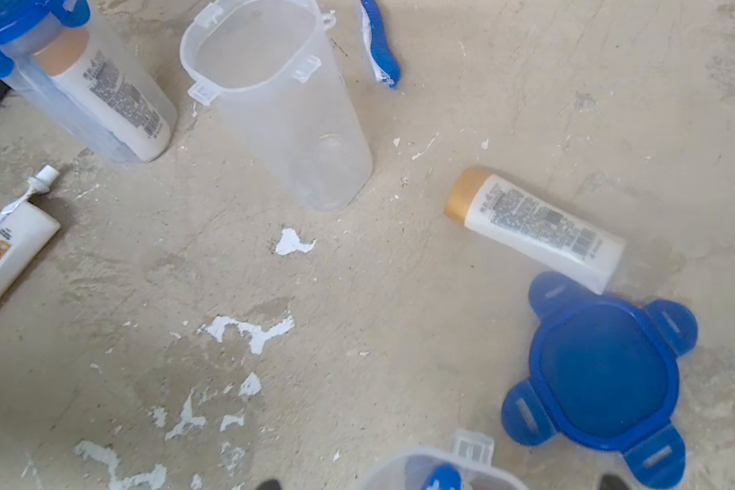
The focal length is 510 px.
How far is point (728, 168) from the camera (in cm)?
36.2
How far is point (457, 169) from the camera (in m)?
0.393
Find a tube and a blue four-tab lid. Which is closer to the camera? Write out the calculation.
Tube: pixel (491, 205), depth ≈ 34.5 cm
Blue four-tab lid: pixel (598, 392), depth ≈ 30.2 cm
Compare the depths: 30.2 < 34.5
Closer to the camera: blue four-tab lid
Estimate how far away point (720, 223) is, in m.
0.345
